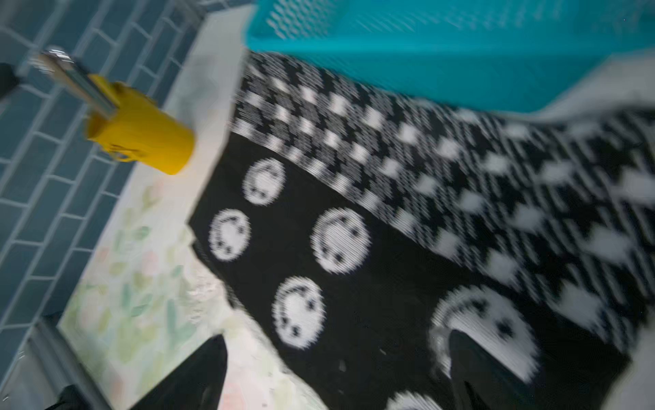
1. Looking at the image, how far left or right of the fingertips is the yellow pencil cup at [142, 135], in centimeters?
30.0 centimetres to the left
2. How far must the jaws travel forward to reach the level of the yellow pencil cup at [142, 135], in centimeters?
around 31.1 centimetres
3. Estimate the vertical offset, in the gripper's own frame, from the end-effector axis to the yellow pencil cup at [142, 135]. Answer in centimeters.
2.2 centimetres up
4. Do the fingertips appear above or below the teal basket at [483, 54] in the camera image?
below
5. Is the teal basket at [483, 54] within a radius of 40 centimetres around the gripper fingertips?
yep
